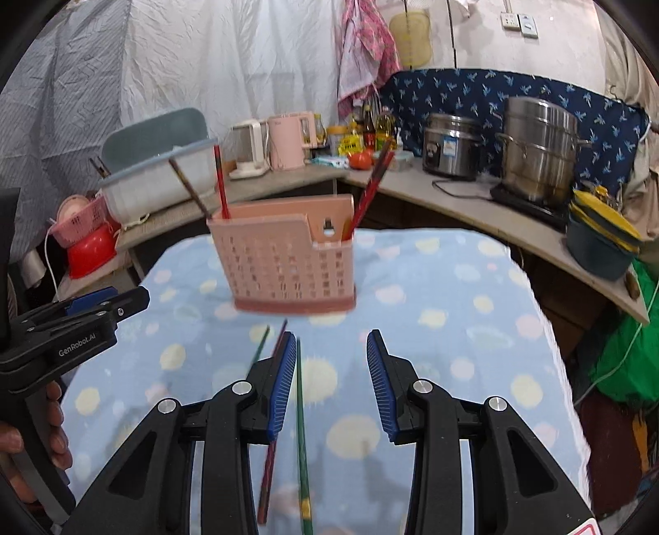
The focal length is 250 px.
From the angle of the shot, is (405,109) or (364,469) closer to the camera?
(364,469)

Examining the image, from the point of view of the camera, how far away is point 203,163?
656mm

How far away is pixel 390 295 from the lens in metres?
0.377

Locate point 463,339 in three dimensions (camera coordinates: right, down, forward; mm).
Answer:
(171, 81, 293)

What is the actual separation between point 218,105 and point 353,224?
0.921 m

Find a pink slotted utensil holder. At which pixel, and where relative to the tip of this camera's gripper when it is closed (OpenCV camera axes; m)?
[288,263], offset (-0.054, -0.054, 0.188)

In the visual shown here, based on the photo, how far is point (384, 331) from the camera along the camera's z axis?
0.324 metres

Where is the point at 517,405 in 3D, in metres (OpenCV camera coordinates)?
(0.206, 0.142, 0.200)

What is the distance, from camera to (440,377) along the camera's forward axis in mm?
255

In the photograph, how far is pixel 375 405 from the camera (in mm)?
241

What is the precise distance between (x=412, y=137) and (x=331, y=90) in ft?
1.716

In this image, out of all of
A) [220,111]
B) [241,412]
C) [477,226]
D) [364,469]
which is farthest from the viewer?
[220,111]

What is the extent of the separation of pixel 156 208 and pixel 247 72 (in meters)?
0.701

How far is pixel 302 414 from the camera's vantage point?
0.782 ft

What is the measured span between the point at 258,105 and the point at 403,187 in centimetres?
74.2

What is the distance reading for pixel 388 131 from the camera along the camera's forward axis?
106.4cm

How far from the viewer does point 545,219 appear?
55.2cm

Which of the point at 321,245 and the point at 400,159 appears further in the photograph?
the point at 400,159
